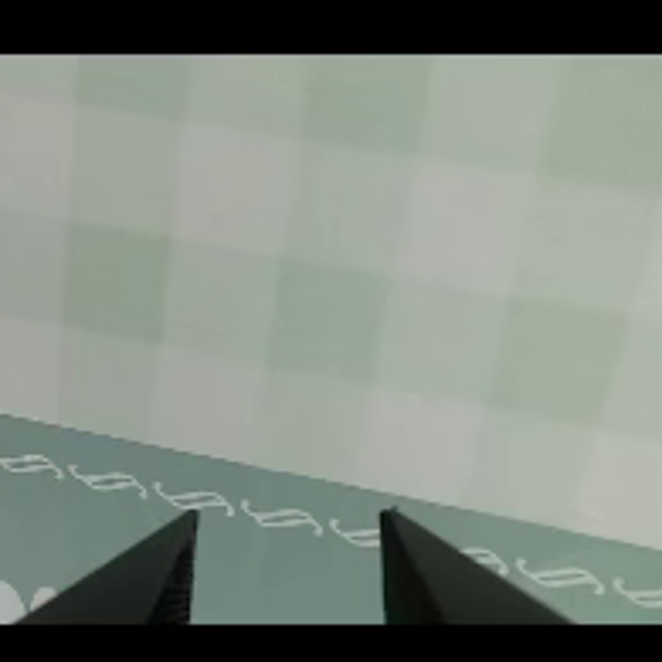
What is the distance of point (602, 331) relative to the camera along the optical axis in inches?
10.61

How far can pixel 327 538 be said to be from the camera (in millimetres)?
296

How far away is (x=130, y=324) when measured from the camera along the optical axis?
11.32 inches

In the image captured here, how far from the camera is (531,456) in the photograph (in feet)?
0.921

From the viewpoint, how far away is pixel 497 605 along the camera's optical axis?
0.452 feet

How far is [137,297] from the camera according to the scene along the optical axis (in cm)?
28.5

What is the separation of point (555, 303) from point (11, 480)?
22.0cm

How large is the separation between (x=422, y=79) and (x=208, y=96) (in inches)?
2.80

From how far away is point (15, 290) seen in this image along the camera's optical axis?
11.38 inches

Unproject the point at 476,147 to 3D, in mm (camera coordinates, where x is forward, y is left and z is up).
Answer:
(261, -47, 59)

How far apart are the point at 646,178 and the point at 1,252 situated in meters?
0.225

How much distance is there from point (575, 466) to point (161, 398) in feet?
0.504

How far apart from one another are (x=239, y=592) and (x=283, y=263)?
13.4 cm

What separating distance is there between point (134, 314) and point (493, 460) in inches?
5.60

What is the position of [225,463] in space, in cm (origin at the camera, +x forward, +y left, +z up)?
(29.6, 4.1, -5.1)

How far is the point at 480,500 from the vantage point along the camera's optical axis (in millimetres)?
286

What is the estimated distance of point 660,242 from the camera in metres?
0.262

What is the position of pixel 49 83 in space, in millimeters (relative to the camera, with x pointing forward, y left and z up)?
(271, 98, 86)
